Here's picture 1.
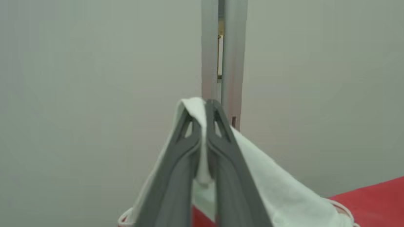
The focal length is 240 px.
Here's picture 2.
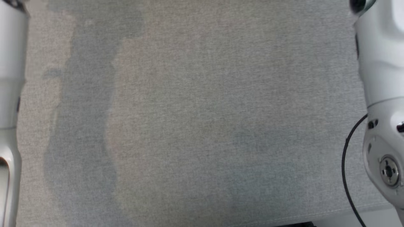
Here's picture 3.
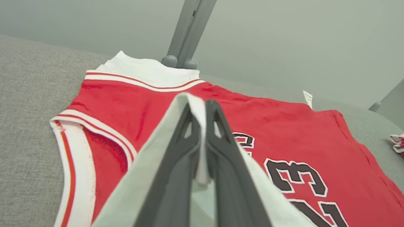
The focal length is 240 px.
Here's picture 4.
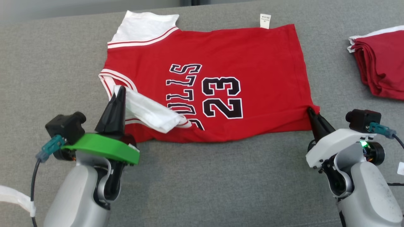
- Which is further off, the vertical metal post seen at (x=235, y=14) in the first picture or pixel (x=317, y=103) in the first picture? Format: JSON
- {"result": "pixel (x=317, y=103) in the first picture"}
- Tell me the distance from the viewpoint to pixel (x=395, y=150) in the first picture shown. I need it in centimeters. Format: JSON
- {"result_cm": 67.0}
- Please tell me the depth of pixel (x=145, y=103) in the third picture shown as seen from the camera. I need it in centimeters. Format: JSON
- {"result_cm": 26.3}
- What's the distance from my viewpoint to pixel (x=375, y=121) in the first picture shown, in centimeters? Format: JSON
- {"result_cm": 59.9}
